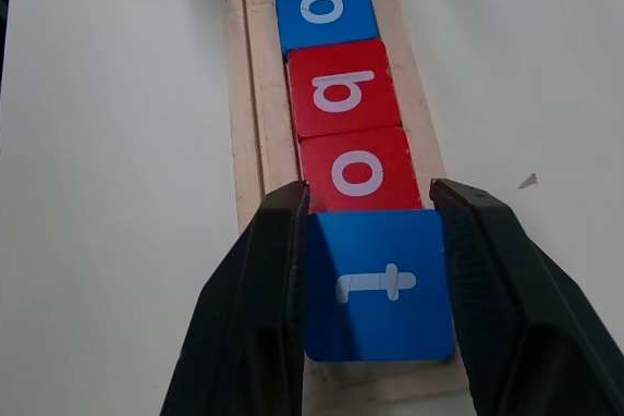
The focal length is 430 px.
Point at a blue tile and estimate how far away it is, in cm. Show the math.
Location: (378, 291)
Opposite edges: (376, 211), (380, 360)
Size in the image = sqrt((380 - 376)**2 + (360 - 211)**2) = 149 px
True size ~ 3.0 cm
Depth = focal length * true size / size in the image = 430 * 3.0 / 149 = 8.7 cm
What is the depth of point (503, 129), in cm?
12.4
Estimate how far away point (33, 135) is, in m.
0.130
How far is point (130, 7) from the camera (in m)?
0.145
